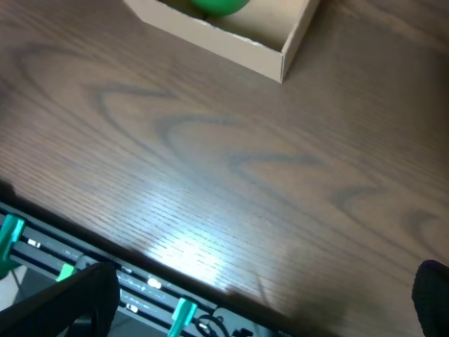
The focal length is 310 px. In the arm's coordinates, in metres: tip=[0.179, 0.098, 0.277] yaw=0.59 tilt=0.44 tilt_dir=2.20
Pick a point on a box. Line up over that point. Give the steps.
Box: pixel (248, 47)
Spot straight below the gripper: (269, 202)
Offset right in the picture ~ -0.020 m
Offset up in the picture ~ 0.158 m
Picture right, in the arm's axes = (cos(yaw), sin(yaw)) = (cos(0.59), sin(0.59)) = (0.831, 0.556)
Picture up, in the arm's axes = (-sin(yaw), cos(yaw)) = (-0.556, 0.831)
Move = offset right * picture right + offset up * picture up = -0.020 * (0.831, 0.556) + 0.158 * (-0.556, 0.831) = (-0.104, 0.120) m
New position = tip + move = (0.179, 0.098) + (-0.104, 0.120) = (0.075, 0.218) m
Length of the move = sqrt((-0.104)**2 + 0.120**2) = 0.159 m
Lined up already (within 0.02 m)? 0.159 >= 0.02, so no
